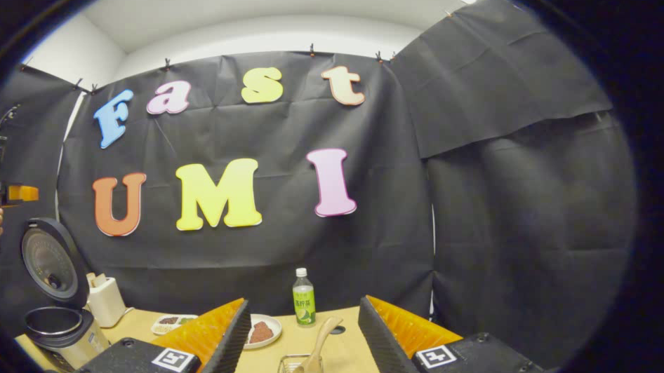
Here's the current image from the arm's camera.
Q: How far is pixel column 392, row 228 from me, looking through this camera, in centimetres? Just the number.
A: 89.8
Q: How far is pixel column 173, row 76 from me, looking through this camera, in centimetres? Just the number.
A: 83.0
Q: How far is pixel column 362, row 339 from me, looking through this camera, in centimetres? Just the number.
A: 47.4
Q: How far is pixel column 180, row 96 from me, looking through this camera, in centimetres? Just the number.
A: 82.4
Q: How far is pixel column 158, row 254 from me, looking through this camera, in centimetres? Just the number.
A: 66.7
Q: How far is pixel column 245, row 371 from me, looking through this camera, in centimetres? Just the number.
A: 30.8
